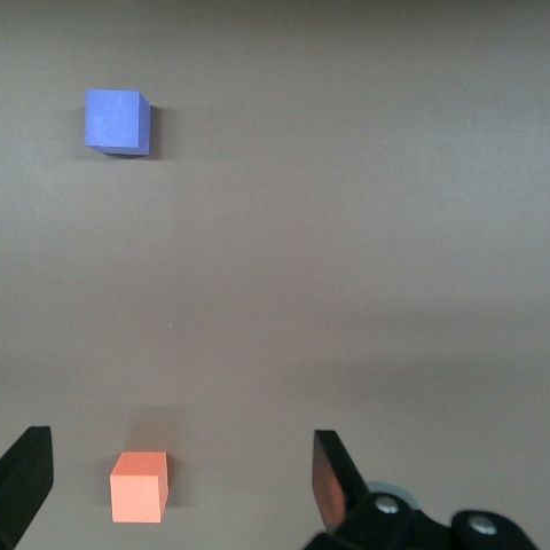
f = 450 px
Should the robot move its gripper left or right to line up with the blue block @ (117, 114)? left
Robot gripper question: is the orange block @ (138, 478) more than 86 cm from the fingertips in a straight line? Nope.
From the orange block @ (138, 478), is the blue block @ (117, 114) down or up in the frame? up
